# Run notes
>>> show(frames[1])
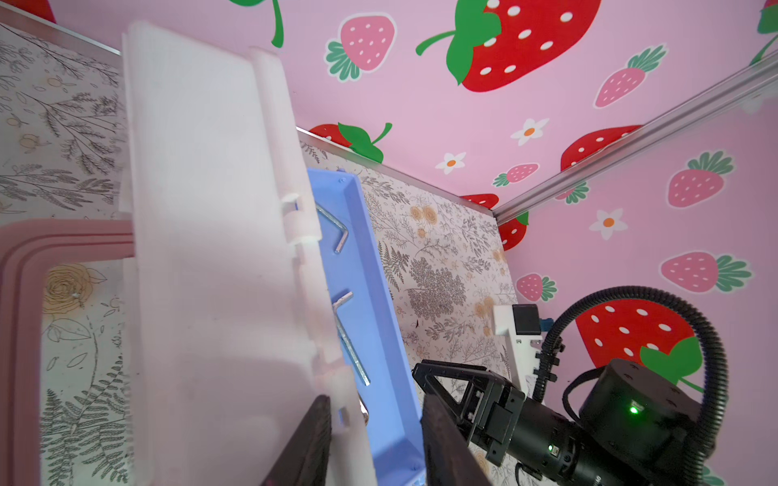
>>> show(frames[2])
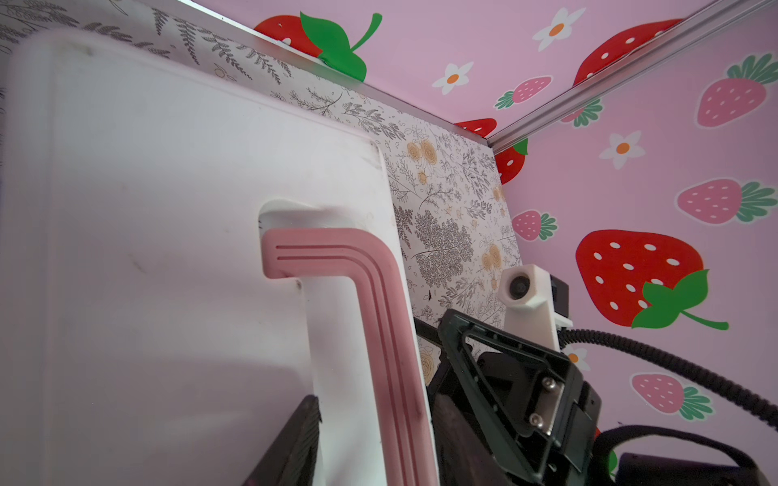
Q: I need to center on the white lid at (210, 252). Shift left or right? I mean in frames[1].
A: left
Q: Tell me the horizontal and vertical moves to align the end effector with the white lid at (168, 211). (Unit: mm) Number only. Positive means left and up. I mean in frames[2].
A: [+65, +61]
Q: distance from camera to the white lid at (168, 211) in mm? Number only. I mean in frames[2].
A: 86
